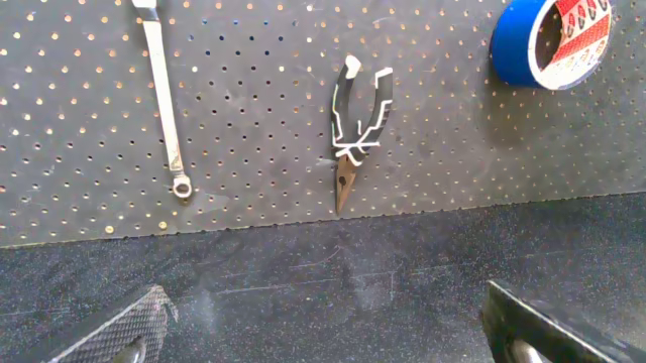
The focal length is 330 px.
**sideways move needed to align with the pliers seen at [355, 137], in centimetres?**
right by 2.4

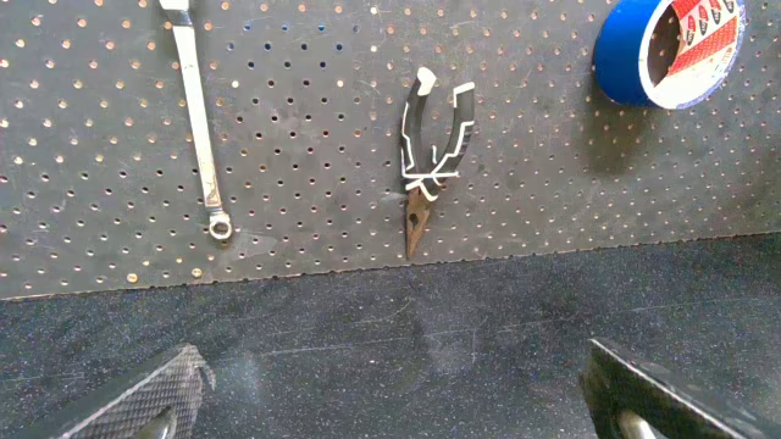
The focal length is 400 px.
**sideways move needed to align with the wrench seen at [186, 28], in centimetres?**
left by 14.7

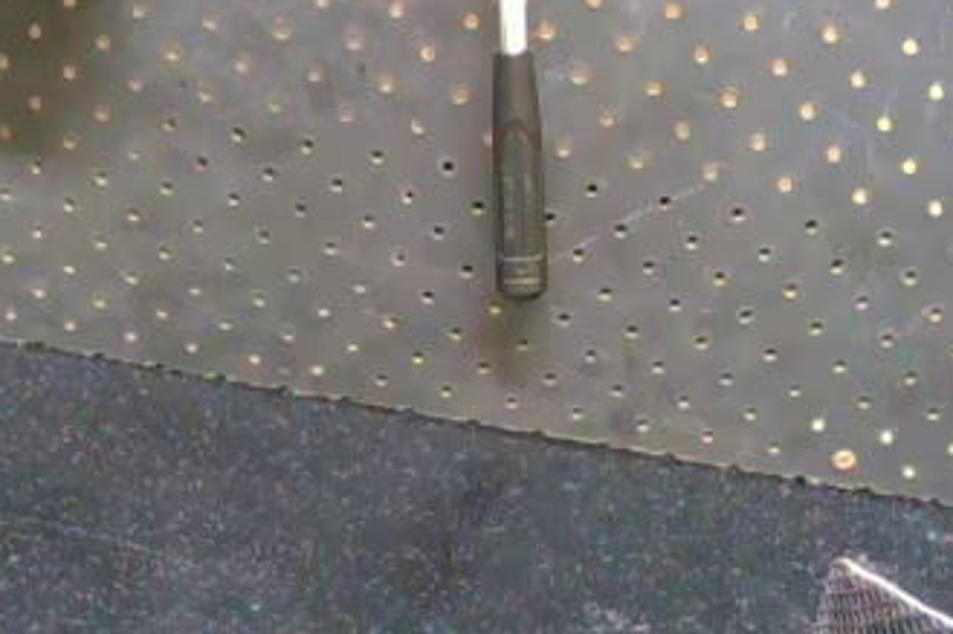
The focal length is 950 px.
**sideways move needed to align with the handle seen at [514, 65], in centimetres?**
right by 3.8

